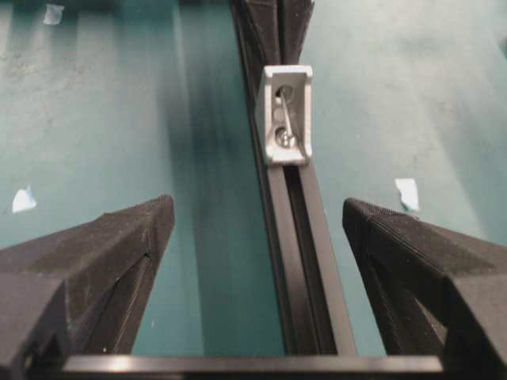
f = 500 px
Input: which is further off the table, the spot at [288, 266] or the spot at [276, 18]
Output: It's the spot at [276, 18].
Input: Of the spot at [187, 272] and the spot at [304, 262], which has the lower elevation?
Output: The spot at [187, 272] is lower.
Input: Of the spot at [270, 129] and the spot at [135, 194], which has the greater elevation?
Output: It's the spot at [270, 129].
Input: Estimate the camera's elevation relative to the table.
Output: It's 8 inches up.
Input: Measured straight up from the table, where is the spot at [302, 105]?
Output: Its height is 2 inches.
